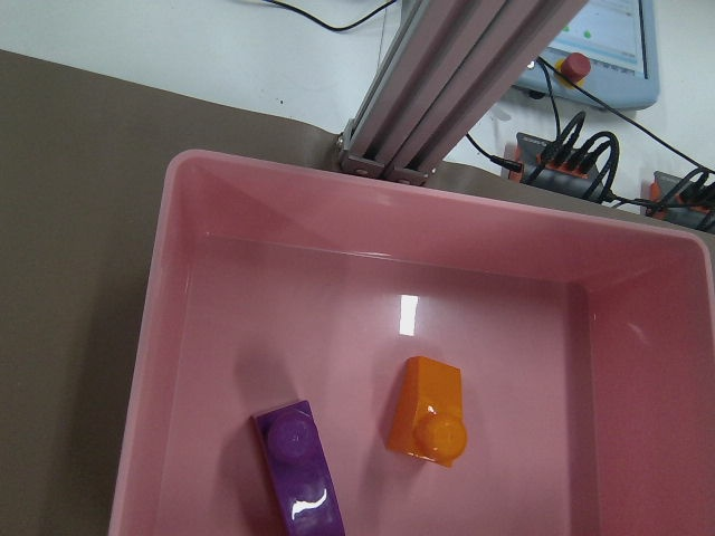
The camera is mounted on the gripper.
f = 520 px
Prompt: Can you tell me which is farther away, the spot at (461, 341) or the aluminium post near (447, 99)?
Response: spot at (461, 341)

Prompt: Which of the two, the spot at (385, 343) or the spot at (57, 388), is further from the camera?
Response: spot at (385, 343)

Prompt: Calculate the distance from the spot at (509, 102) to the aluminium post near (447, 99). (in cm) Roughly is fine.
Response: 33

Prompt: The spot at (509, 102) and the spot at (528, 391): which of them is farther from the lens?
Response: spot at (509, 102)

Prompt: From this vantage point, how far off is the spot at (505, 380)? (in cm) Roughly is fine.
Response: 38

Prompt: How far is the spot at (112, 204) from me, looking through this camera? (in cm) Roughly is fine.
Response: 34

Prompt: how far away is the spot at (505, 380) from the spot at (385, 343)
(in cm) Roughly is fine.
Response: 9

Prompt: Let me check the distance from the spot at (57, 388) to the spot at (528, 391). (in cm) Roughly is fine.
Response: 31

